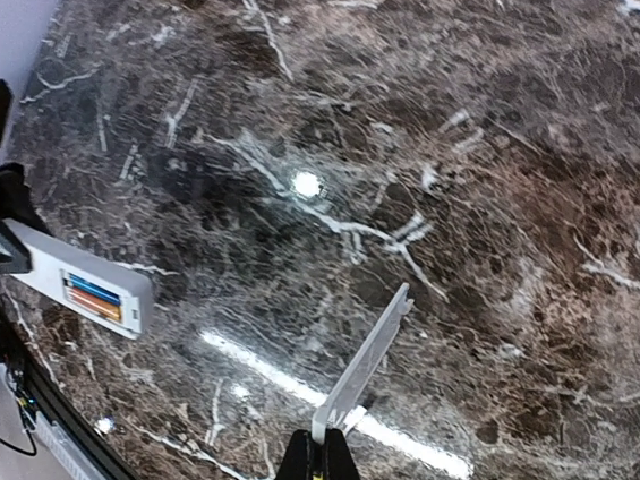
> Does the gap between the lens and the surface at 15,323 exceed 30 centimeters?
Yes.
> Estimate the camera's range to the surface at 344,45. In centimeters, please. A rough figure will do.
Somewhere near 27 centimeters.
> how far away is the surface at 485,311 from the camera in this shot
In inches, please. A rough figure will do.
That's 9 inches.
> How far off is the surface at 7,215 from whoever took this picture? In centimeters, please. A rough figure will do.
23 centimeters or so.
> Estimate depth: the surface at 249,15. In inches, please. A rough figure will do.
It's about 12 inches away.
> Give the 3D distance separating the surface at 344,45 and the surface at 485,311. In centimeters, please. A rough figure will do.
Somewhere around 21 centimeters.
